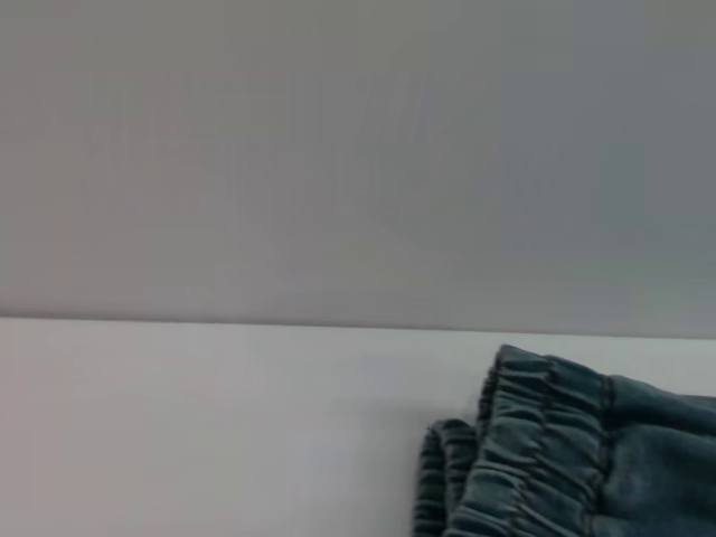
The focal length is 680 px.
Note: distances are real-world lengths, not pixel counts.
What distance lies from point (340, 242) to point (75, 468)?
14.8 centimetres

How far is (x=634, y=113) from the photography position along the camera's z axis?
0.288 m

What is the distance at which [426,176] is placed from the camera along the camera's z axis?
0.304 m

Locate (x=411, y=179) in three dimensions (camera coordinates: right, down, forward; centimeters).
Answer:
(2.7, -4.1, 30.5)

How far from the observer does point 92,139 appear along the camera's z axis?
0.288 m

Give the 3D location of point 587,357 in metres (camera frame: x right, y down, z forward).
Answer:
(0.119, 0.043, 0.345)

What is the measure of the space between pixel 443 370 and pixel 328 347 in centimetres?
5.7

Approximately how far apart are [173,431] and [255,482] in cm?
4.4

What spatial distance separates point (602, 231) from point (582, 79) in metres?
0.081

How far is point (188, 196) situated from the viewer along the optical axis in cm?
30.6

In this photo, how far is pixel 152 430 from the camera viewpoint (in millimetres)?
283

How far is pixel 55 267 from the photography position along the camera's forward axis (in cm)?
33.2

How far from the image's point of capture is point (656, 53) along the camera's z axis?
271 mm

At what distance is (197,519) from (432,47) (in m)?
0.197

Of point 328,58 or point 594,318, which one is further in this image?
point 594,318

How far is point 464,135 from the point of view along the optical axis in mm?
292

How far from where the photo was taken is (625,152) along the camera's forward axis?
300 millimetres

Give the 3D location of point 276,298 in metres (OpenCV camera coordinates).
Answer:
(-0.038, 0.014, 0.348)

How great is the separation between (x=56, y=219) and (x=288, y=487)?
6.37 inches

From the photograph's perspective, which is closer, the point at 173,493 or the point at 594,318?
the point at 173,493
